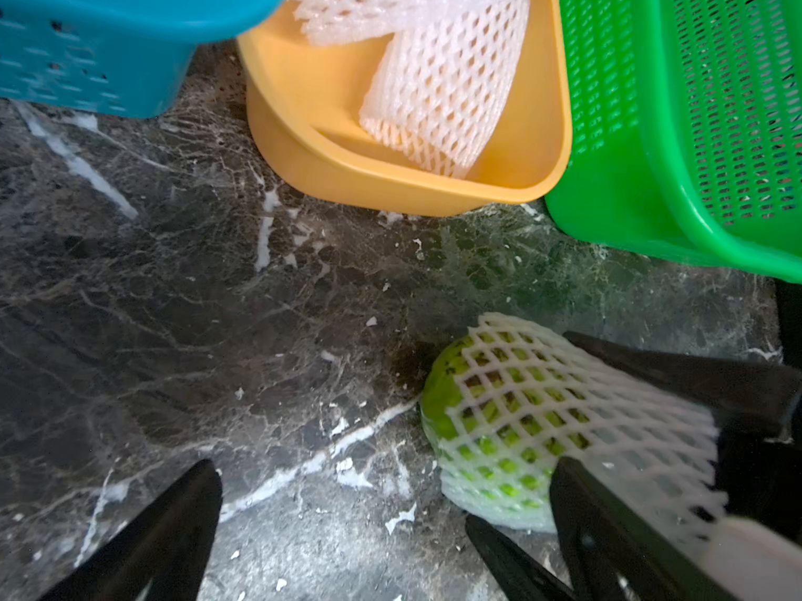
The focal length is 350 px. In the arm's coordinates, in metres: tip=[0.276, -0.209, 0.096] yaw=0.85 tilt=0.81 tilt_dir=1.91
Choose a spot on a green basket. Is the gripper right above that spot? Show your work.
Green basket: at (708, 175)
Where the gripper would land: (303, 427)
Offset right in the image ≈ 0.373 m
Offset up in the image ≈ 0.189 m
Image right, in the arm's axes = (cos(yaw), sin(yaw)) = (cos(0.85), sin(0.85)) = (0.660, 0.751)
Image up, in the arm's axes = (-sin(yaw), cos(yaw)) = (-0.751, 0.660)
Move = offset right · image right + offset up · image up = 0.373 · (0.660, 0.751) + 0.189 · (-0.751, 0.660) = (0.104, 0.405) m
Target = tip + move = (0.276, -0.209) + (0.104, 0.405) = (0.380, 0.196) m
Distance to move = √(0.104² + 0.405²) = 0.418 m
Lined up (within 0.02 m)? 0.418 ≥ 0.02, so no
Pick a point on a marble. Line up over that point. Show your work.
Marble: at (126, 330)
Where the gripper would land: (303, 427)
Offset right in the image ≈ -0.074 m
Offset up in the image ≈ 0.040 m
Image right, in the arm's axes = (cos(yaw), sin(yaw)) = (cos(0.85), sin(0.85)) = (0.660, 0.751)
Image up, in the arm's axes = (-sin(yaw), cos(yaw)) = (-0.751, 0.660)
Move = offset right · image right + offset up · image up = -0.074 · (0.660, 0.751) + 0.040 · (-0.751, 0.660) = (-0.079, -0.029) m
Target = tip + move = (0.276, -0.209) + (-0.079, -0.029) = (0.197, -0.238) m
Distance to move = √((-0.079)² + (-0.029)²) = 0.084 m
Lined up before moving (within 0.02 m)? 0.084 ≥ 0.02, so no
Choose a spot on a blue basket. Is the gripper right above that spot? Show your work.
Blue basket: at (77, 39)
Where the gripper would land: (303, 427)
Offset right in the image ≈ -0.082 m
Offset up in the image ≈ 0.106 m
Image right, in the arm's axes = (cos(yaw), sin(yaw)) = (cos(0.85), sin(0.85)) = (0.660, 0.751)
Image up, in the arm's axes = (-sin(yaw), cos(yaw)) = (-0.751, 0.660)
Move = offset right · image right + offset up · image up = -0.082 · (0.660, 0.751) + 0.106 · (-0.751, 0.660) = (-0.134, 0.008) m
Target = tip + move = (0.276, -0.209) + (-0.134, 0.008) = (0.142, -0.201) m
Distance to move = √((-0.134)² + 0.008²) = 0.134 m
Lined up (within 0.02 m)? 0.134 ≥ 0.02, so no
